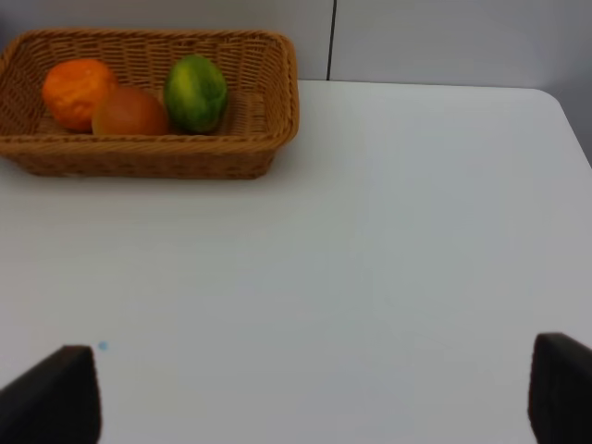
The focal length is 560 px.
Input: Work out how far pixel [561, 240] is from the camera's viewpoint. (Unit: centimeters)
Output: The camera is 50.6 cm from pixel [561, 240].
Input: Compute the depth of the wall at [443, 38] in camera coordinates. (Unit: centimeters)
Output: The wall at [443, 38] sits about 61.4 cm away.
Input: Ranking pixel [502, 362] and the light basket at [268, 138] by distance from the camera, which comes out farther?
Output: My answer is the light basket at [268, 138].
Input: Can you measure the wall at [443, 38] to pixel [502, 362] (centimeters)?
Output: Estimated: 35.9 cm.
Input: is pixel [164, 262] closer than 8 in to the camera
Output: No
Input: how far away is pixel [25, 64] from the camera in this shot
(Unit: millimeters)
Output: It's 581 mm away.
